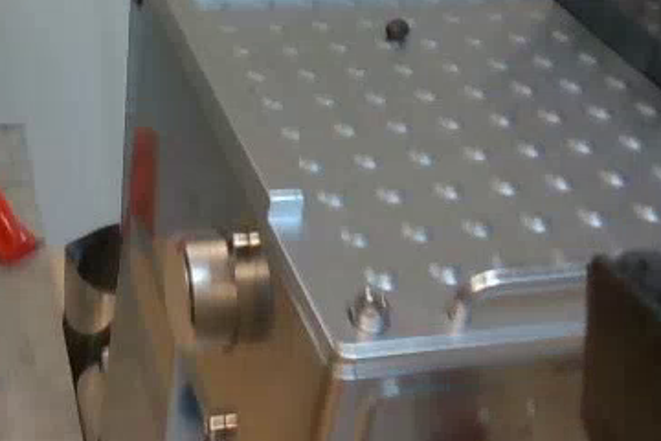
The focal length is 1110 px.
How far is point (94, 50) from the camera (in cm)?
102.8
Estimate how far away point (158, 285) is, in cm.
42.4
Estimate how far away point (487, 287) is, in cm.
26.6
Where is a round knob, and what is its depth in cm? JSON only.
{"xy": [215, 274], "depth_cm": 32.7}
